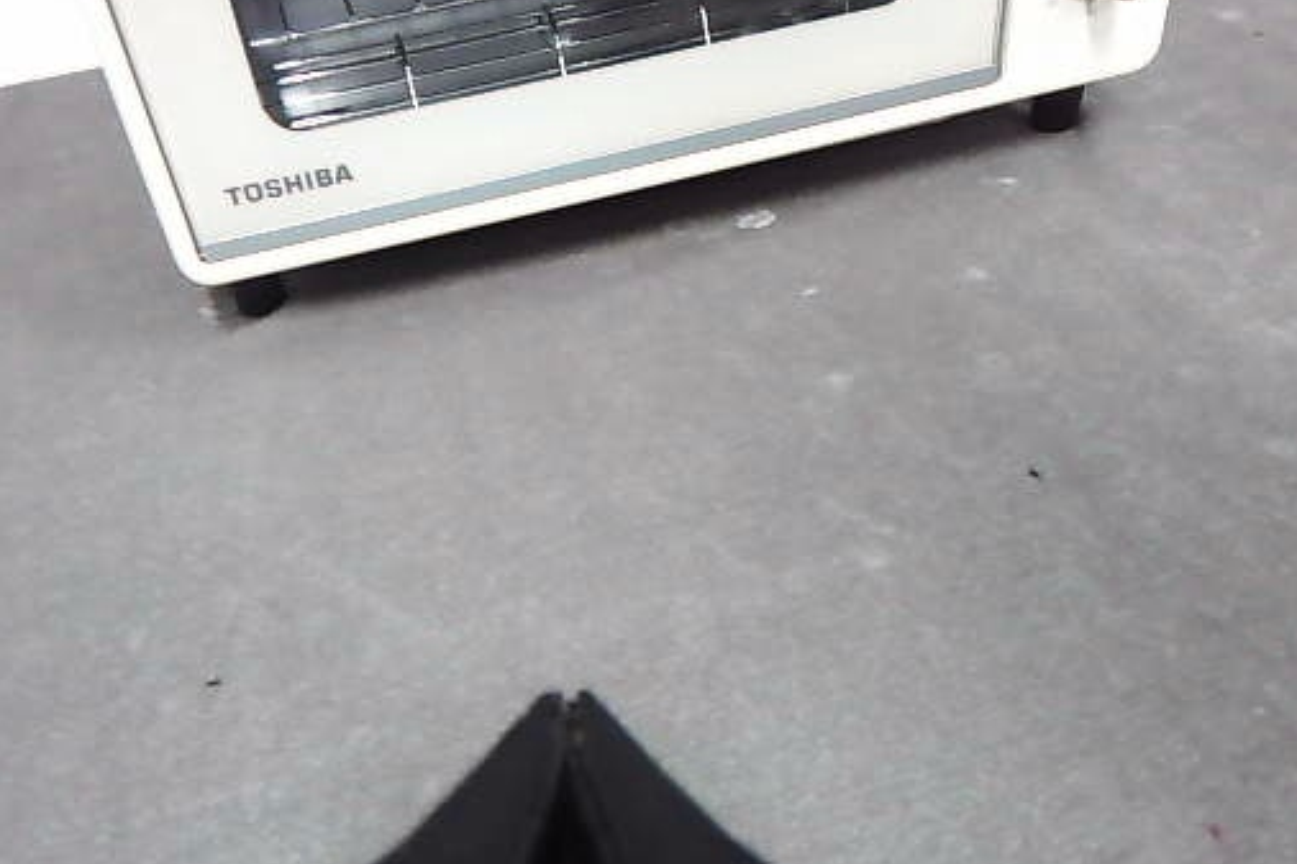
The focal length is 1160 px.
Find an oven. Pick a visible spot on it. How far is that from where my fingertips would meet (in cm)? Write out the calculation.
Where the fingertips would meet: pixel (575, 776), depth ≈ 12.3 cm
Oven: pixel (572, 149), depth ≈ 40.0 cm
Forward = object depth - fingertip depth = 40.0 - 12.3 = 27.7 cm
Right of the fingertips ≈ 0.1 cm
Down from the fingertips ≈ -14.9 cm
Straight-line distance = sqrt(forward^2 + right^2 + down^2) = sqrt(27.7^2 + 0.1^2 + (-14.9)^2) = 31.5 cm
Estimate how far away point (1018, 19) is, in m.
0.408
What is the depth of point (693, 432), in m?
0.342
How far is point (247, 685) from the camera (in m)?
0.285
